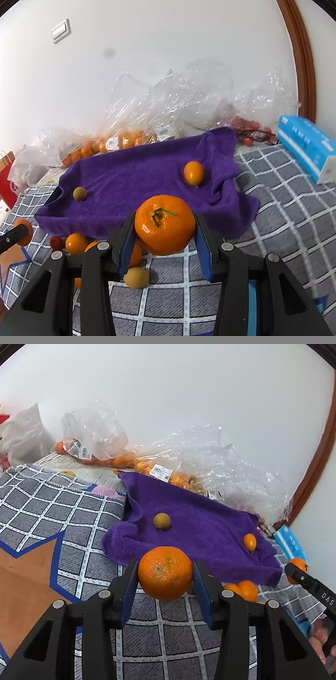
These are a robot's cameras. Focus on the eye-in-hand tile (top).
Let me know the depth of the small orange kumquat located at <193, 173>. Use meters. Roughly 0.235 m.
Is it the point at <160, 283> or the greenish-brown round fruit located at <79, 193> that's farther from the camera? The greenish-brown round fruit located at <79, 193>, by depth.
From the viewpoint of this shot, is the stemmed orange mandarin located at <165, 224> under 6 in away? yes
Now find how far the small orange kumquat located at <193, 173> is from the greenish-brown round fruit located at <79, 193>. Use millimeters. approx 211 mm
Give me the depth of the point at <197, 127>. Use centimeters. Somewhere near 36.4 cm.
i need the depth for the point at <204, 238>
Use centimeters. Depth: 8.2 cm.
